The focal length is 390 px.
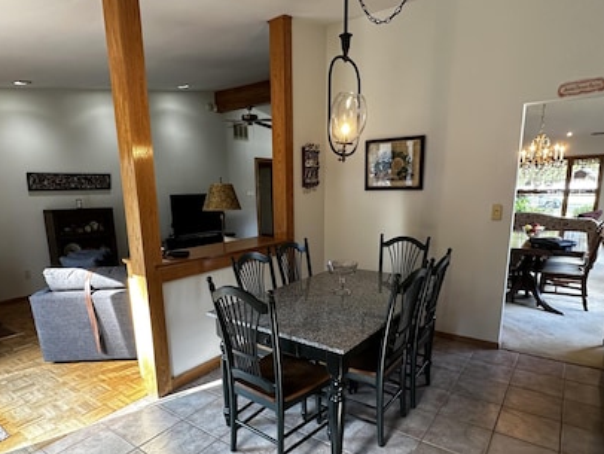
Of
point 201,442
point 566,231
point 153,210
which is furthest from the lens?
point 566,231

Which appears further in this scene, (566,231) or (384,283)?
(566,231)

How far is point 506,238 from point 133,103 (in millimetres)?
2958

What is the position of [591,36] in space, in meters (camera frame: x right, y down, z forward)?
(1.98, -1.27, 2.87)

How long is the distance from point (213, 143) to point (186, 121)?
61cm

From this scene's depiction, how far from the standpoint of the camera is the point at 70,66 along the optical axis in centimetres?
442

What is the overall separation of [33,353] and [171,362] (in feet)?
5.69

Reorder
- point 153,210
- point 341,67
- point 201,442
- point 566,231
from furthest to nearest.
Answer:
point 566,231
point 341,67
point 153,210
point 201,442

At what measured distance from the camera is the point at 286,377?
77.2 inches

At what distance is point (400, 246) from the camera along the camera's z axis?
147 inches

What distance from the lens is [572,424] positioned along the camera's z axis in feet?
7.31

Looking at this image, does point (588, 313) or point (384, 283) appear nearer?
point (384, 283)

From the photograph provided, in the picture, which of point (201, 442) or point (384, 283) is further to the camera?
point (384, 283)

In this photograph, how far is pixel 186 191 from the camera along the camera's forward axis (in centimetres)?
682

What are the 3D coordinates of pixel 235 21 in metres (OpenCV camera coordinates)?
(-0.57, -1.71, 3.51)

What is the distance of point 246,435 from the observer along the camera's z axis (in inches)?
85.1

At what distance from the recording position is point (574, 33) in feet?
9.59

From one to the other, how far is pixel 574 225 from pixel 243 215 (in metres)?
5.16

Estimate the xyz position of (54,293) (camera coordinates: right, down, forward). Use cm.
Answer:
(-207, 57, 313)

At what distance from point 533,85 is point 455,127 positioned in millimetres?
586

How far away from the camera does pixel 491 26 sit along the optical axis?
322 cm

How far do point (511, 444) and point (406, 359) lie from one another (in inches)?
27.6

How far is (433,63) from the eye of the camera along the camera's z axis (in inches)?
137
